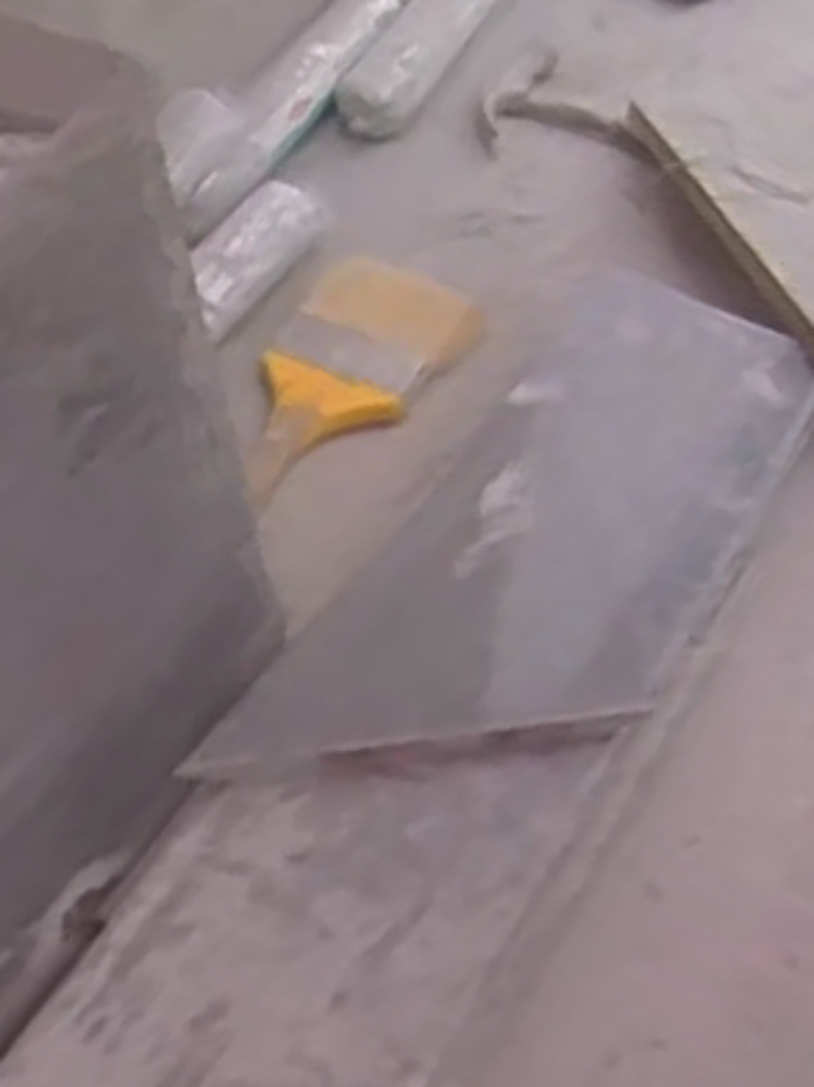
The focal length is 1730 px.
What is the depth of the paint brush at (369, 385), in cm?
102.3
